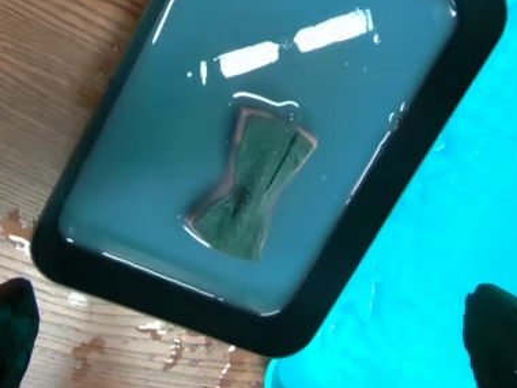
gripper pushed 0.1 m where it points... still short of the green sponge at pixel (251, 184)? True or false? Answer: true
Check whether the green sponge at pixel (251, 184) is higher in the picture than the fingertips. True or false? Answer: true
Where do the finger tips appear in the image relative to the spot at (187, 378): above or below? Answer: above
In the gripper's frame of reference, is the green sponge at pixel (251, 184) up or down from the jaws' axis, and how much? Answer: 0.067 m down
